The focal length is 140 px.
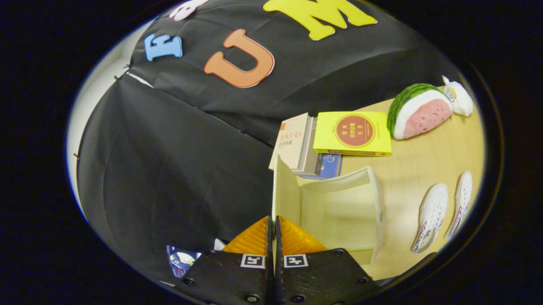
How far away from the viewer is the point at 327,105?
0.638m

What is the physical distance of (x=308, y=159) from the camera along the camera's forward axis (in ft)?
1.610

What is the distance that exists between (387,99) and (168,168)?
1.303m

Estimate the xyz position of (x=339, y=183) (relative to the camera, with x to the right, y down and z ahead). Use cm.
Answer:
(19.3, 10.3, 36.3)

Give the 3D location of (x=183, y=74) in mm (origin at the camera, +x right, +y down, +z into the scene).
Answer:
(-495, -502, 538)

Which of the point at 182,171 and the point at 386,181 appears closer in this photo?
the point at 386,181

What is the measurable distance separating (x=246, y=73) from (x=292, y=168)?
52.8 cm

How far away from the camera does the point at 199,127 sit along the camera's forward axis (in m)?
0.784

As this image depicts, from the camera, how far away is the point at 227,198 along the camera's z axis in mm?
866

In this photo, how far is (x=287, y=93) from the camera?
62.6 centimetres

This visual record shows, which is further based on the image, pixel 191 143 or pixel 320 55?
pixel 191 143

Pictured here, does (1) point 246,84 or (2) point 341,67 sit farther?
(1) point 246,84

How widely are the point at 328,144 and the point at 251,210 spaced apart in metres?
0.788

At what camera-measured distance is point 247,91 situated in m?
0.644

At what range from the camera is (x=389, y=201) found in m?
0.277

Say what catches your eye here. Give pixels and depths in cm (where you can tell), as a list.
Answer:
- small white plush (457,96)
- worktop (413,165)
- storage box (343,209): 37.8 cm
- yellow book (353,133): 41.1 cm
- watermelon-slice plush (417,111)

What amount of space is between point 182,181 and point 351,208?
0.892 m

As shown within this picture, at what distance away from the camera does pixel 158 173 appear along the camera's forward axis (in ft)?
2.135
